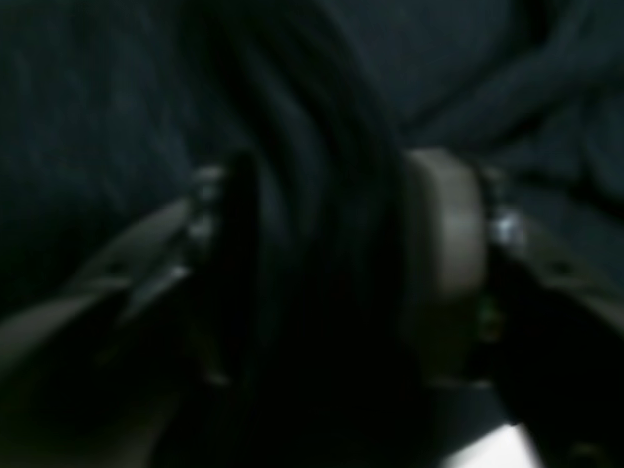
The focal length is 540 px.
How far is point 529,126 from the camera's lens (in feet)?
0.631

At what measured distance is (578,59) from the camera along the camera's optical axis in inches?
7.59

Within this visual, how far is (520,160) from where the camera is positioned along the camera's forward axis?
190 mm

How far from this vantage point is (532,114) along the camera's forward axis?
19.1cm

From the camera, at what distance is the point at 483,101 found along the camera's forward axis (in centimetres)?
18.6

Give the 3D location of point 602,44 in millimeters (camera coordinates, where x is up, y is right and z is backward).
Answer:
(72, 111, -196)

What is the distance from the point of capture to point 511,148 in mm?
190

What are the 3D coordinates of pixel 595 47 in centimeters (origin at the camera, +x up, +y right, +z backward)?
(7.1, 10.8, -19.5)

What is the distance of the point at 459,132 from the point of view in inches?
7.24

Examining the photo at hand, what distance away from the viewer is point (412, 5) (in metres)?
0.187

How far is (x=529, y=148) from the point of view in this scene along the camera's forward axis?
191 millimetres
